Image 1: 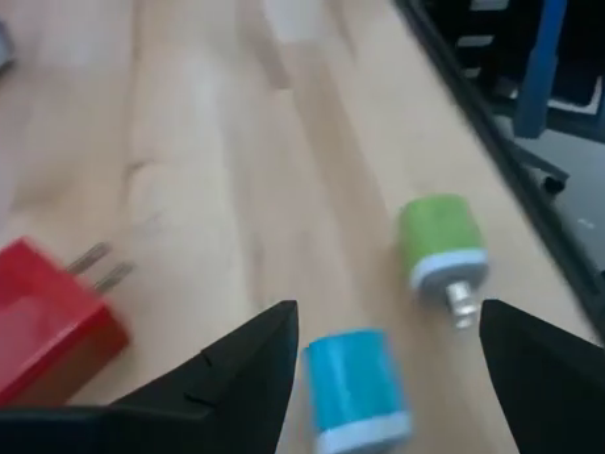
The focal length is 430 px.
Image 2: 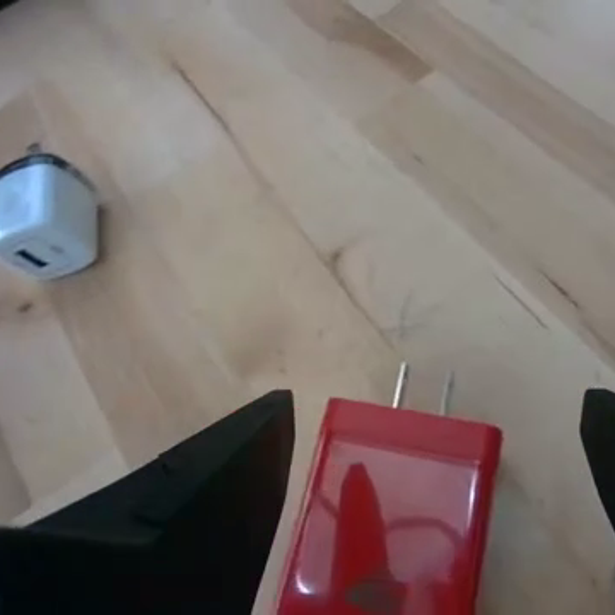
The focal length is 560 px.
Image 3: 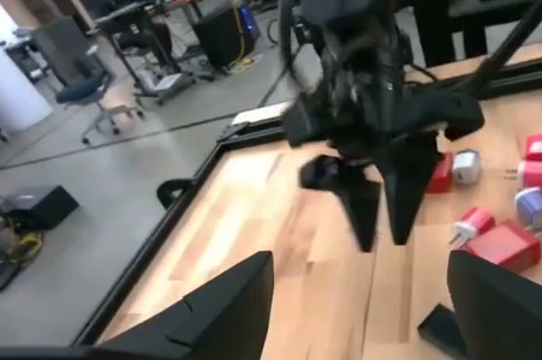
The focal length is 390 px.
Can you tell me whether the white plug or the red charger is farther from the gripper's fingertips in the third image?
The white plug
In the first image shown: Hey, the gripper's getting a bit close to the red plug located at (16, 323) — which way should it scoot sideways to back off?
Right
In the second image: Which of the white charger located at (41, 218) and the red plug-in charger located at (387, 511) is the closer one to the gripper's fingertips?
The red plug-in charger
